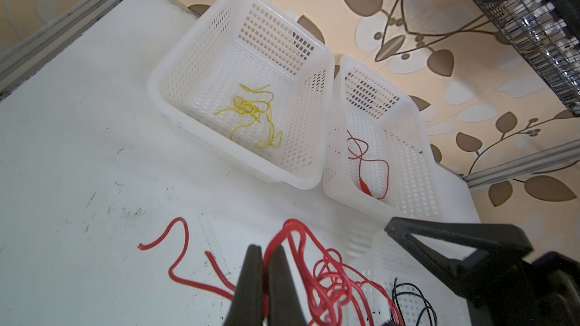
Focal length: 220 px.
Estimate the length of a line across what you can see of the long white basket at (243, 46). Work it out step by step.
Physical span ≈ 26.4 cm
Edge pixels: (181, 38), (326, 137)
Span in the image = √((326 − 181)² + (137 − 38)²) = 176 px
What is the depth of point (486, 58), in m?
0.498
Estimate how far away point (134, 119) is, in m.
0.347
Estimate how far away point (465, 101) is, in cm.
58.8
